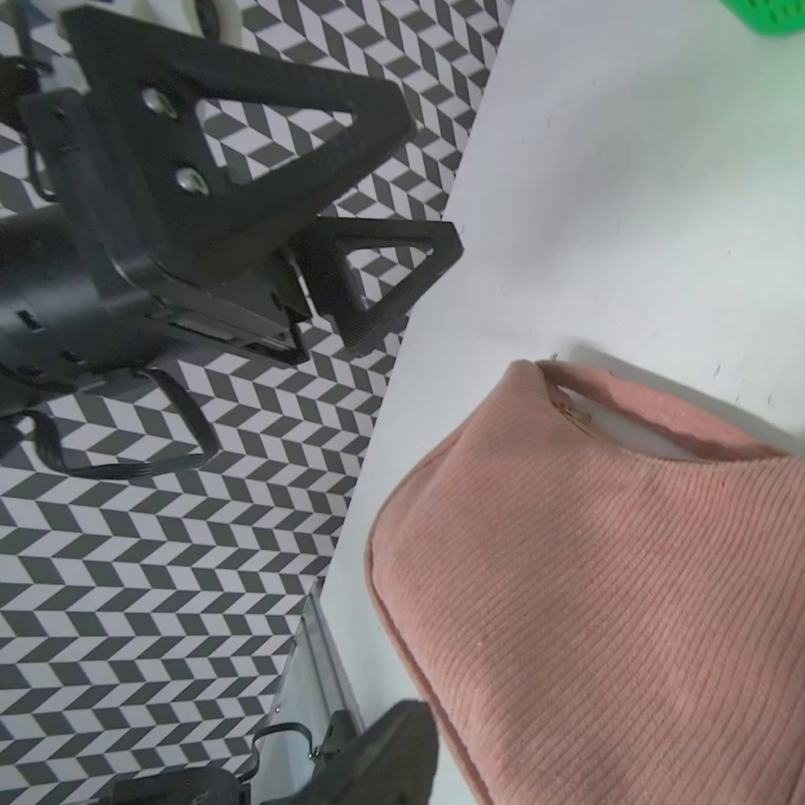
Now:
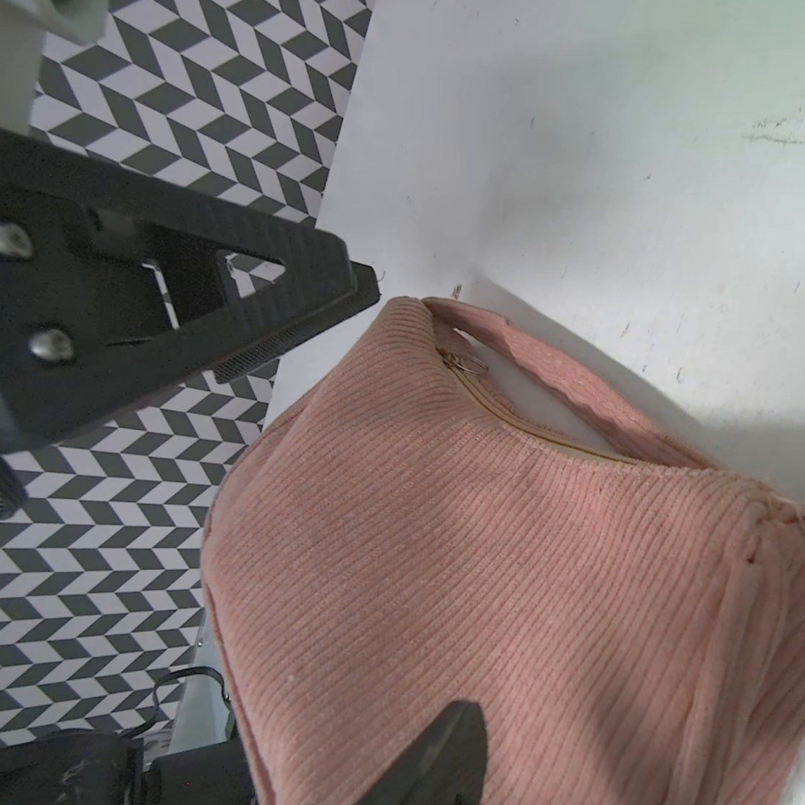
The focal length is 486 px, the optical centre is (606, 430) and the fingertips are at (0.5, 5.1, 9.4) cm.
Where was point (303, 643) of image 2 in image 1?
[485, 618]
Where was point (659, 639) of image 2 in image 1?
[800, 570]
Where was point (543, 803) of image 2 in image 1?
[712, 714]
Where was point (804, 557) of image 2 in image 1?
out of view
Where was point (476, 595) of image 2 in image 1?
[620, 578]
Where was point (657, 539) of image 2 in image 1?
[785, 506]
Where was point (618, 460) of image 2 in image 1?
[734, 461]
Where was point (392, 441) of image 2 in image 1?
[534, 465]
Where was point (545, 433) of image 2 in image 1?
[657, 455]
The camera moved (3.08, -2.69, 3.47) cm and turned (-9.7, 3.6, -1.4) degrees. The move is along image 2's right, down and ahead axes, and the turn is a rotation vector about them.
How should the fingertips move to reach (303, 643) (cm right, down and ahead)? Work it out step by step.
Match in image 1: (485, 618)
Lens distortion: small
With the camera's turn undone = (485, 618) rotated by (9.7, -3.6, 1.4) degrees = (455, 528)
Parallax in x = 455 - 303 = 152 px
Pixels from centre = 455 - 606 = -151 px
Depth = (focal length * move right - pixels from centre * move ahead) / parallax = (486 * 3.08 - (-151) * 3.47) / 152 = (1496.88 - (-523.97)) / 152 = 2020.85 / 152 = 13.3 cm
Right of the camera ~ -8.4 cm
Down from the camera ~ 5.5 cm
From the fingertips = (right, down, depth) - fingertips = (-8.4, 5.5, 13.3) - (0.5, 5.1, 9.4) = (-8.9, 0.4, 3.9) cm
Between the fingers? no
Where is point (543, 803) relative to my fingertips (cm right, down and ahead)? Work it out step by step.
Match in image 1: (712, 714)
Lens distortion: small
With the camera's turn undone = (712, 714) rotated by (9.7, -3.6, 1.4) degrees = (668, 612)
Parallax in y = 612 - 803 = -191 px
Pixels from centre = 612 - 430 = 182 px
Depth = (focal length * move down - pixels from centre * move ahead) / parallax = (486 * (-2.69) - 182 * 3.47) / (-191) = (-1307.34 - 631.54) / (-191) = -1938.88 / (-191) = 10.2 cm
Right of the camera ~ -1.4 cm
Down from the camera ~ 7.3 cm
From the fingertips = (right, down, depth) - fingertips = (-1.4, 7.3, 10.2) - (0.5, 5.1, 9.4) = (-1.9, 2.2, 0.8) cm
Between the fingers? no
